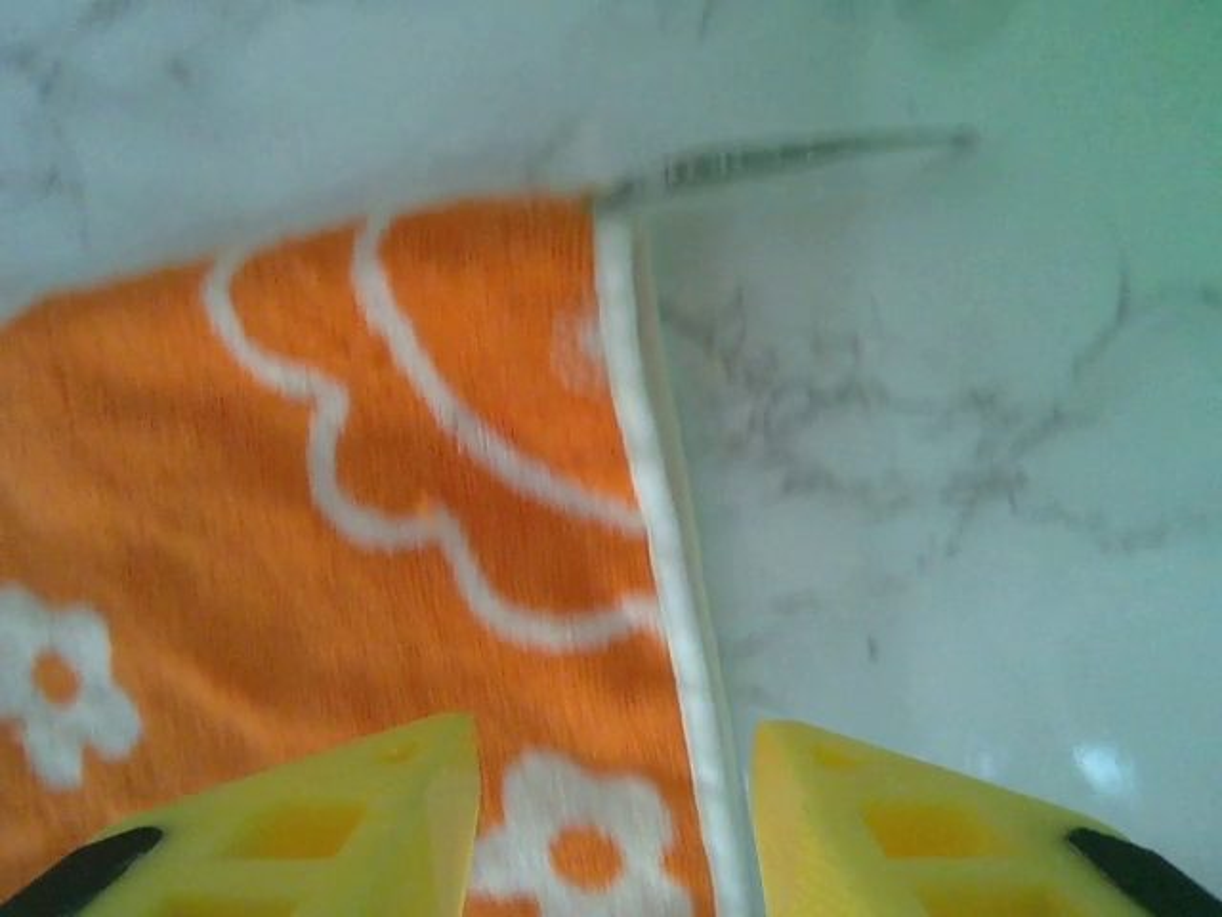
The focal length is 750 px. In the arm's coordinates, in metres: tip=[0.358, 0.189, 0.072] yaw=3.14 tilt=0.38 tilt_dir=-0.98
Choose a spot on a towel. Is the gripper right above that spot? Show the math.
Towel: at (319, 507)
Spot straight below the gripper: (677, 623)
Gap right in the image ≈ -0.075 m
Gap up in the image ≈ 0.021 m
Image right, in the arm's axes = (cos(yaw), sin(yaw)) = (cos(3.14), sin(3.14)) = (-1.000, 0.002)
Image up, in the arm's axes = (-sin(yaw), cos(yaw)) = (-0.002, -1.000)
Move = gap right × image right + gap up × image up = -0.075 × (-1.000, 0.002) + 0.021 × (-0.002, -1.000) = (0.075, -0.021) m
New position = tip + move = (0.358, 0.189) + (0.075, -0.021) = (0.433, 0.168) m
Length of the move = √(0.075² + (-0.021)²) = 0.078 m
Lined up (within 0.02 m)? 0.078 ≥ 0.02, so no
